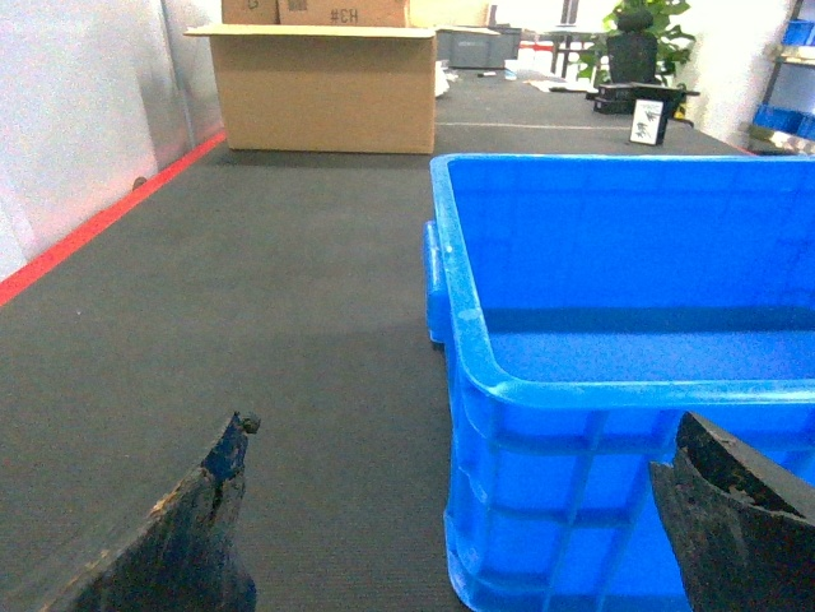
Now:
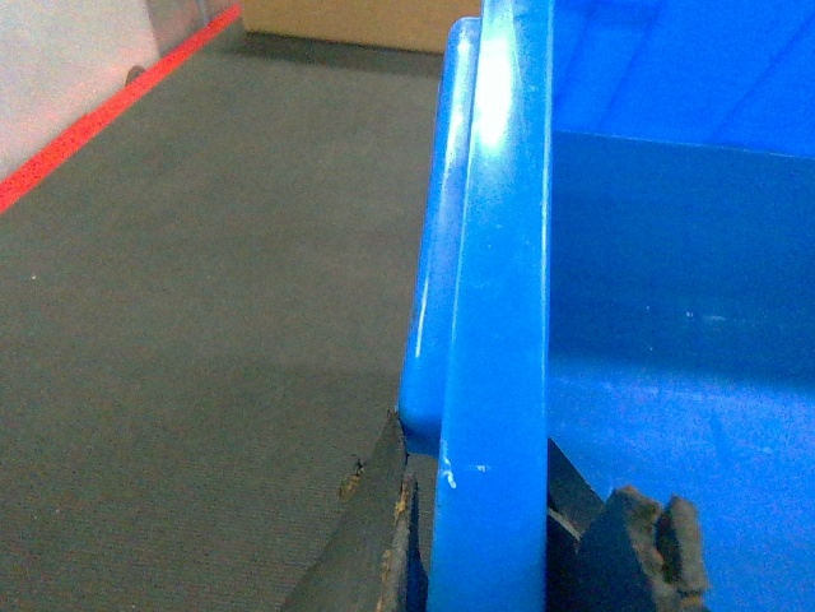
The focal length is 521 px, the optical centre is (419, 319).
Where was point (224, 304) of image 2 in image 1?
[247, 314]
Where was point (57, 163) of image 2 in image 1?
[86, 241]
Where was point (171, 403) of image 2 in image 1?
[216, 374]
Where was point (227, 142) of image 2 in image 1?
[228, 219]
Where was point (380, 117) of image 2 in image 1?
[352, 196]
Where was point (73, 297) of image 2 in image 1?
[118, 320]
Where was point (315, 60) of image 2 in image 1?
[291, 165]
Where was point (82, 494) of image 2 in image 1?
[154, 432]
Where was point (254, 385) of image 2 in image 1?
[282, 359]
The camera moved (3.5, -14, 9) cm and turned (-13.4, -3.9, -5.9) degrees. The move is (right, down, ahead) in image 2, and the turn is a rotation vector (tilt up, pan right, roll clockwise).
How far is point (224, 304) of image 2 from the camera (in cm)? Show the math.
Same point in image 1: (247, 314)
Lens distortion: small
Without the rotation = (247, 314) rotated by (13.4, 3.9, 5.9) degrees = (288, 175)
Parallax in y = 175 - 304 = -129 px
Pixels from centre = 175 - 319 = -144 px
Depth = (focal length × move down - pixels from centre × move ahead) / parallax = (521 × (-14) - (-144) × 9) / (-129) = (-7294 - (-1296)) / (-129) = -5998 / (-129) = 46.5 cm
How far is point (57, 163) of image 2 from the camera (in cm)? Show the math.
Same point in image 1: (86, 241)
Lens distortion: small
Without the rotation = (86, 241) rotated by (13.4, 3.9, 5.9) degrees = (129, 81)
Parallax in y = 81 - 163 = -82 px
Pixels from centre = 81 - 319 = -238 px
Depth = (focal length × move down - pixels from centre × move ahead) / parallax = (521 × (-14) - (-238) × 9) / (-82) = (-7294 - (-2142)) / (-82) = -5152 / (-82) = 62.8 cm
